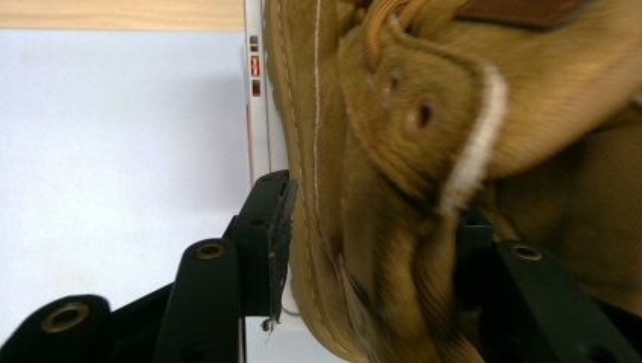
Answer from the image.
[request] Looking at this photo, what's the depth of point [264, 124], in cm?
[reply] Somewhere near 19.1cm.
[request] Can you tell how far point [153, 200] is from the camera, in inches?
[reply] It's roughly 13.2in from the lens.
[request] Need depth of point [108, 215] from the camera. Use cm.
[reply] It's roughly 32.6cm from the lens.
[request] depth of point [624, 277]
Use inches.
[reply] Approximately 3.5in.
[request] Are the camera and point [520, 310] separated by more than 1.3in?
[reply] Yep.
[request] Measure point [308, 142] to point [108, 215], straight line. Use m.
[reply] Roughly 0.281m.
